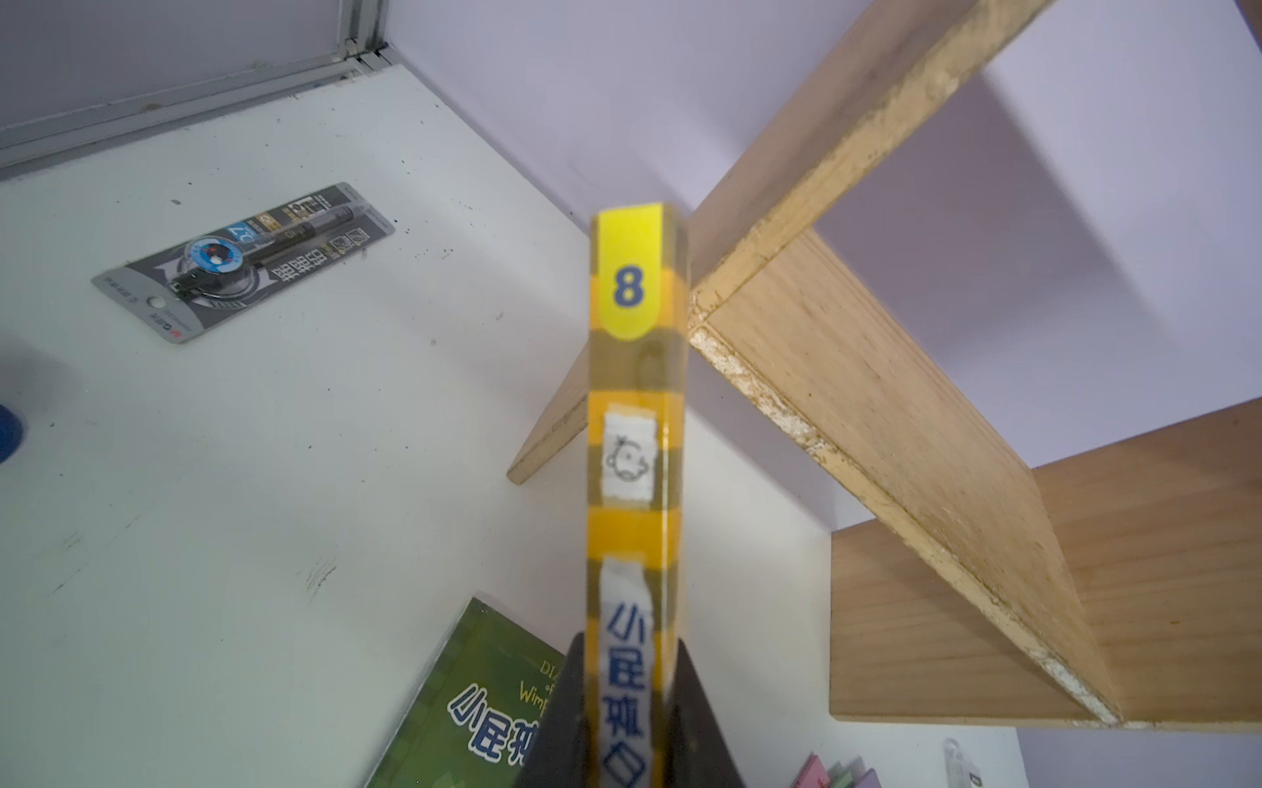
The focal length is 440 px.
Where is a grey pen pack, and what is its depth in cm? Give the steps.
Position in the image: (204, 280)
Edges: (231, 224), (261, 302)
Size in pixels = √((261 − 231)² + (302 − 224)²) = 84 px
Real size ≈ 5.9 cm
Distance from the camera = focal length × real size ÷ size in pixels = 440 × 5.9 ÷ 84 = 30.9 cm
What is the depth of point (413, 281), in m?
0.376
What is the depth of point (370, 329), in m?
0.338
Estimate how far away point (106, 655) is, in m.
0.201
